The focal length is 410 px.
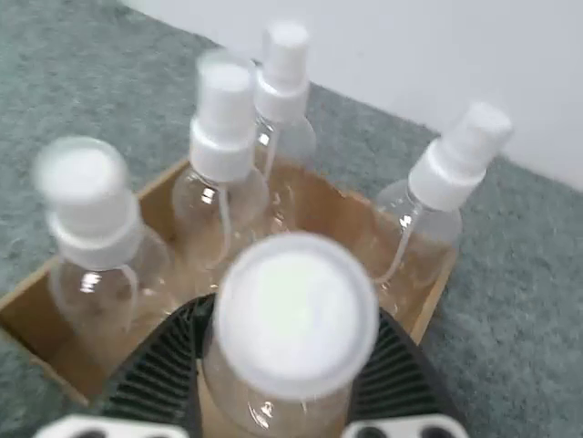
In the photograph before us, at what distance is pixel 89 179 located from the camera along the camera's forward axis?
0.10 meters

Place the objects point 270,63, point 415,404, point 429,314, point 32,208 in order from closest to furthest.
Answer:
point 415,404, point 270,63, point 429,314, point 32,208

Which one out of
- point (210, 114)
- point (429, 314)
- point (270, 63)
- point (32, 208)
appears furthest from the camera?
point (32, 208)

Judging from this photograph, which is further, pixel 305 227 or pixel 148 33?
pixel 148 33

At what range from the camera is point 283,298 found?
0.305 ft

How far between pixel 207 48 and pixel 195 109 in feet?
0.30

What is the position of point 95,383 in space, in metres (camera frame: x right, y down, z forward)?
(-0.100, 0.080, 0.201)

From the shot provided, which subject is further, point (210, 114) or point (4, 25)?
point (4, 25)

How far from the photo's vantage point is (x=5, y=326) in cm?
17.3

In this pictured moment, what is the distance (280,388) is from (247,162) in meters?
0.09

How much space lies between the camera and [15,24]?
0.38 metres

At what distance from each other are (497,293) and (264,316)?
22.2cm

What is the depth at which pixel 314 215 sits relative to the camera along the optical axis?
26.5 cm

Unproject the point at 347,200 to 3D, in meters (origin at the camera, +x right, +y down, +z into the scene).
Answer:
(0.027, -0.011, 0.238)

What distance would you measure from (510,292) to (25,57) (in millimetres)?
421

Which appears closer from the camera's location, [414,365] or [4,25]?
[414,365]

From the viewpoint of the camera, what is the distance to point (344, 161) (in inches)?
12.70

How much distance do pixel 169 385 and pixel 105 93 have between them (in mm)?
308

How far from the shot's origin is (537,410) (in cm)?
22.5

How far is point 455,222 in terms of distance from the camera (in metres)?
0.18

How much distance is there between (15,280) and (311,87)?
0.27 metres

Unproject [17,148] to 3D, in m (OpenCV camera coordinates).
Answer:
(-0.196, -0.050, 0.285)

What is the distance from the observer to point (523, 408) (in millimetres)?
225
